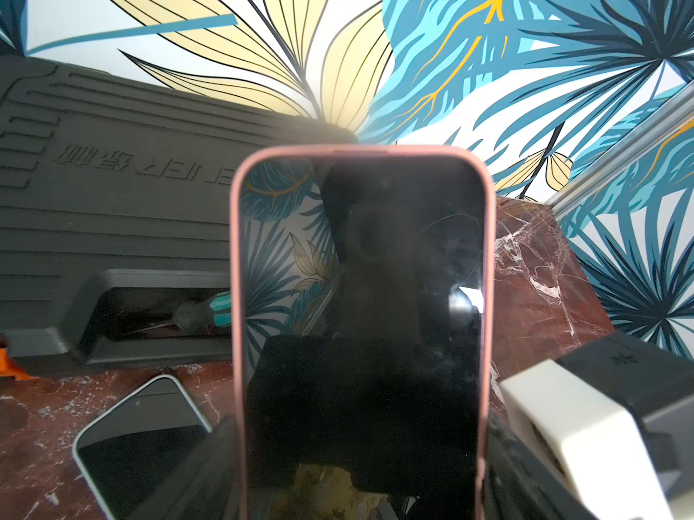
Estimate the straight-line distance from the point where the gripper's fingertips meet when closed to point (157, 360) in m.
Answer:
0.200

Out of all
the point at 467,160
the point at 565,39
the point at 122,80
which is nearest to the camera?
the point at 467,160

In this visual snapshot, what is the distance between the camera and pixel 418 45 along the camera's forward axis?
357 millimetres

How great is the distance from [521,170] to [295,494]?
64.2 cm

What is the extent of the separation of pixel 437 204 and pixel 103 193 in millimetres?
281

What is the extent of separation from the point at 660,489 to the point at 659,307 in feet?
2.057

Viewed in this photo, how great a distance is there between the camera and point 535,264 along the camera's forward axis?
0.509 m

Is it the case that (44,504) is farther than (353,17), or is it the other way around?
(353,17)

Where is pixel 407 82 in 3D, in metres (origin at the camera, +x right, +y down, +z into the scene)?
(0.083, -0.227, 0.393)

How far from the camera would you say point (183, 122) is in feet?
1.006

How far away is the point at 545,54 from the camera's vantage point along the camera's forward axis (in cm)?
38.7

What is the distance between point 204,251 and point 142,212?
2.30 inches

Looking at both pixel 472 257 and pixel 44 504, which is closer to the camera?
pixel 472 257

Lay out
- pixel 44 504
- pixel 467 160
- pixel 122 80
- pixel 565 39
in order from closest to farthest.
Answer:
pixel 467 160, pixel 44 504, pixel 122 80, pixel 565 39

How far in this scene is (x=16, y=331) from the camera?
0.614 feet

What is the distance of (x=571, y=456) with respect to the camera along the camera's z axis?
7.4 centimetres

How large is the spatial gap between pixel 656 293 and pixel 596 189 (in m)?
0.215

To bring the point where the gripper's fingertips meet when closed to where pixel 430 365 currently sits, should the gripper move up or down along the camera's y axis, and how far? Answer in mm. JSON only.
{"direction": "up", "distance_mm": 22}

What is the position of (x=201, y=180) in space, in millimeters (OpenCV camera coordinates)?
(-137, -71, 281)

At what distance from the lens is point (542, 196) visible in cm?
64.0

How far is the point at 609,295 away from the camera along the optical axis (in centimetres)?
56.1

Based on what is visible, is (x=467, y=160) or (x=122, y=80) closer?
(x=467, y=160)

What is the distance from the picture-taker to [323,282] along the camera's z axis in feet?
0.267

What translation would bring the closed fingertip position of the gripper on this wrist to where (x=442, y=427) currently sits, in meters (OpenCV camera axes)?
(0.023, -0.006, -0.015)

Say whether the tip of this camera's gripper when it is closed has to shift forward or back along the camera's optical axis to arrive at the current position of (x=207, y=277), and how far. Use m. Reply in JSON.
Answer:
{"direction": "forward", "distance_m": 0.144}

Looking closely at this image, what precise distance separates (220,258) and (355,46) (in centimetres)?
28.4

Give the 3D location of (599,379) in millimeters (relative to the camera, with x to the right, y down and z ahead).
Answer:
(76, 34, 85)
